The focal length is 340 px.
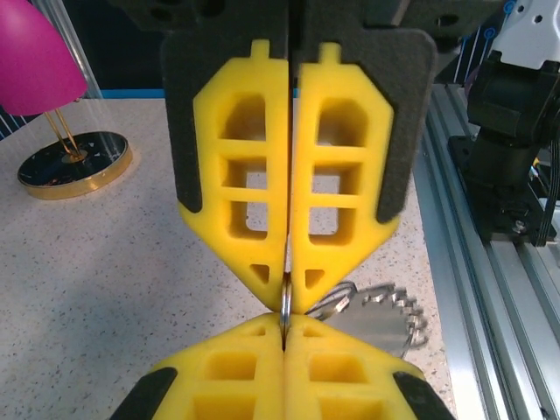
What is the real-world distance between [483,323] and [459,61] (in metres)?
0.515

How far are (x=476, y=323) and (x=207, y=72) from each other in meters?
0.310

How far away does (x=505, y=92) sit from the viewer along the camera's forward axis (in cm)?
31.8

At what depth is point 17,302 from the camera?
33.5 cm

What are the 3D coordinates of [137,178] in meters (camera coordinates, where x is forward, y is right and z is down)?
(0.485, -0.203, -0.045)

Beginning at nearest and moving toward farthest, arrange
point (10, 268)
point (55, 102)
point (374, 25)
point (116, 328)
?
point (374, 25), point (116, 328), point (55, 102), point (10, 268)

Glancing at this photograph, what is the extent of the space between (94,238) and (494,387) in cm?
41.5

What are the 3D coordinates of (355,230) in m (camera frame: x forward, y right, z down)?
(0.079, 0.018, 0.005)

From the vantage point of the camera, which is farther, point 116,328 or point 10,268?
point 10,268

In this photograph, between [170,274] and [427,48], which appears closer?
[427,48]

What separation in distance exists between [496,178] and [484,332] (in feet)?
0.603

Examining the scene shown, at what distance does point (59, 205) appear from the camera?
450mm

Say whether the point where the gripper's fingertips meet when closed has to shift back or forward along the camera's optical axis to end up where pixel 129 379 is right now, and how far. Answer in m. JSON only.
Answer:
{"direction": "forward", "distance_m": 0.176}

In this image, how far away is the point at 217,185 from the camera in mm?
78

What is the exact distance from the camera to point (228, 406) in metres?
0.061

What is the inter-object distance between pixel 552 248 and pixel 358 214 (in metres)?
0.359

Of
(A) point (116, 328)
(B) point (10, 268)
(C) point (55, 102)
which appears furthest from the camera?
(B) point (10, 268)

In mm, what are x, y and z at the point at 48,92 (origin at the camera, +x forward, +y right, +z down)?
(330, -227, -115)

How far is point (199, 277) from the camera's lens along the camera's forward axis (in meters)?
0.341

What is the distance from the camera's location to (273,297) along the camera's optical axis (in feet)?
0.287

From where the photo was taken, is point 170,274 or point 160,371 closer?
point 160,371

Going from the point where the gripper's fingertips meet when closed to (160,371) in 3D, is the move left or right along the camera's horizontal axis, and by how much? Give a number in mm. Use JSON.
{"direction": "left", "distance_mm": 24}

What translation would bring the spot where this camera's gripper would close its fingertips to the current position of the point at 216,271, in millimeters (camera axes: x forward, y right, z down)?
(252, -65, 29)

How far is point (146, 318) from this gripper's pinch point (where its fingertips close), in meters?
0.258

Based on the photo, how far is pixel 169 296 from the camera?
0.326 metres

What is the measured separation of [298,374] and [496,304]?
301 millimetres

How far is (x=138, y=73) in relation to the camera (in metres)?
0.752
